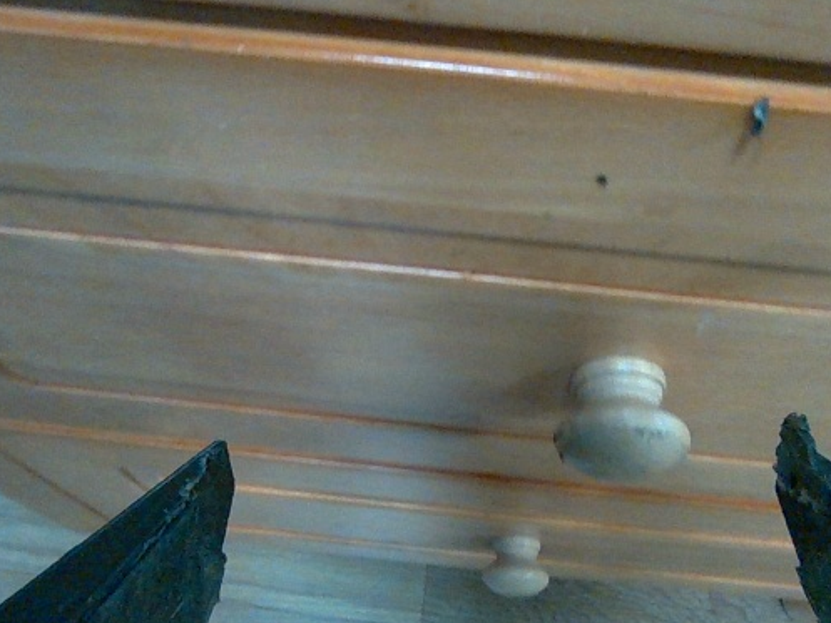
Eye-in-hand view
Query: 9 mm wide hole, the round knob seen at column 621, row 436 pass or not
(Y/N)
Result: N
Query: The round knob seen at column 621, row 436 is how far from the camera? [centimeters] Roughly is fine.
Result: roughly 11 cm
